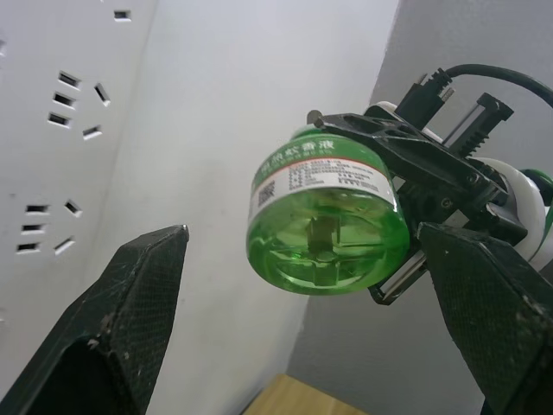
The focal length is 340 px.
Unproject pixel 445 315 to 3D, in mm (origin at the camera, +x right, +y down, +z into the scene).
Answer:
(45, 29, 90)

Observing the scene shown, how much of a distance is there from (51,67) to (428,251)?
11.8 cm

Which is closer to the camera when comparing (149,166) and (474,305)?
(474,305)

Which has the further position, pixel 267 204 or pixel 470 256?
pixel 267 204

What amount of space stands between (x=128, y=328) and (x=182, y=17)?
15.5 cm

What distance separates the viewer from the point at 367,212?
4.10 inches

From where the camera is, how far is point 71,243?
12.0cm

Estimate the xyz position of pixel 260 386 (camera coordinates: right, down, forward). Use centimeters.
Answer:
(-2.0, 26.1, 48.7)

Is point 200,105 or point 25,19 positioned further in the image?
point 200,105

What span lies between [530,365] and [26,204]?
0.420ft

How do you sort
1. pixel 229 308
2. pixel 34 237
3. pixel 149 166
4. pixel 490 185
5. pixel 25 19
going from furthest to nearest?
pixel 229 308 → pixel 149 166 → pixel 490 185 → pixel 34 237 → pixel 25 19

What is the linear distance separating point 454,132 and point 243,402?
0.413 meters

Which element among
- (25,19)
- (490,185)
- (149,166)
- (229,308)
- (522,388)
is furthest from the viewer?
(229,308)

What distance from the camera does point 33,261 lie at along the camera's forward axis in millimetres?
108

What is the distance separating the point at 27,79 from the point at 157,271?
0.062 metres

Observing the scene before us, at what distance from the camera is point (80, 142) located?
0.111 metres

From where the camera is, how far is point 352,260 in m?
0.115

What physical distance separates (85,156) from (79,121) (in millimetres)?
12

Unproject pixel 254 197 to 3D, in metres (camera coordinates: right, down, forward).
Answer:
(-0.007, -0.002, 0.115)

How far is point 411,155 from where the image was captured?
0.127m

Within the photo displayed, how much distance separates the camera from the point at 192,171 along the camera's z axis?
20.8 centimetres

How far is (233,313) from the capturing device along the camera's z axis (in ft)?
1.040

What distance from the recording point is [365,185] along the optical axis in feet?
0.335
